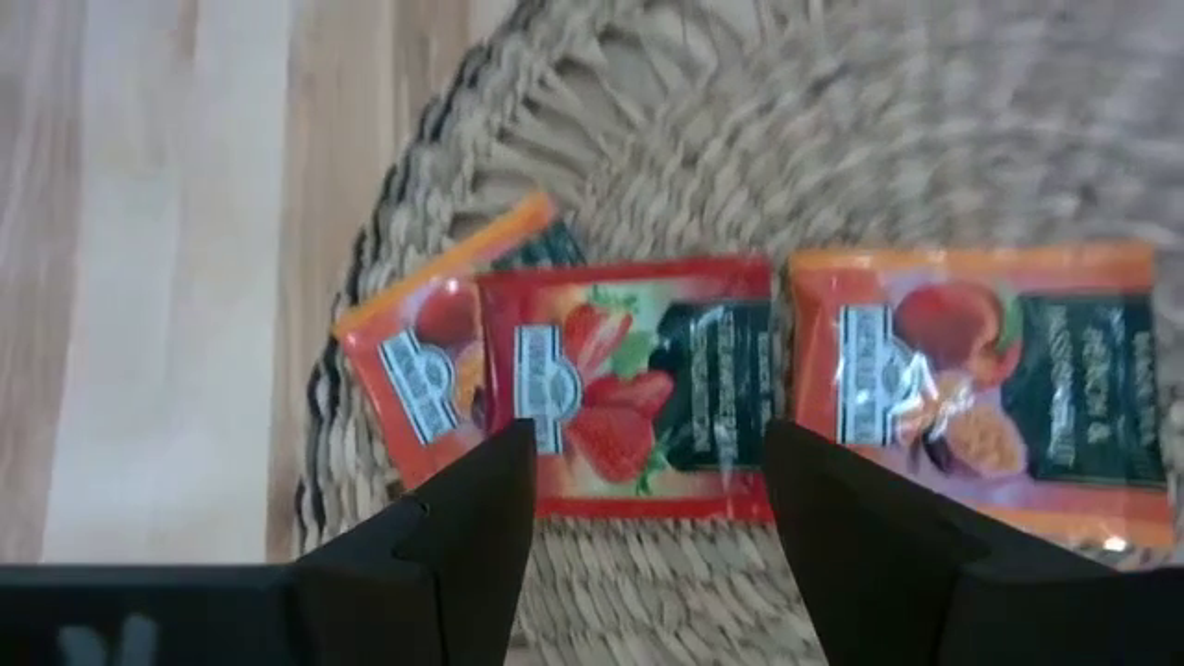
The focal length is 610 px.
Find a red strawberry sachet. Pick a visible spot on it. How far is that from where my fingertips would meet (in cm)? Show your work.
Where the fingertips would meet: pixel (657, 441), depth ≈ 10.9 cm
Red strawberry sachet: pixel (631, 345), depth ≈ 14.9 cm
Ahead = object depth - fingertip depth = 14.9 - 10.9 = 4.0 cm
Right of the fingertips ≈ -0.2 cm
Down from the fingertips ≈ -1.7 cm
Total distance = sqrt(ahead^2 + right^2 + down^2) = sqrt(4.0^2 + (-0.2)^2 + (-1.7)^2) = 4.4 cm
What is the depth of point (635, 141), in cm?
17.4
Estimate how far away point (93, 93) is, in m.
0.240
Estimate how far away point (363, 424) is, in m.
0.173
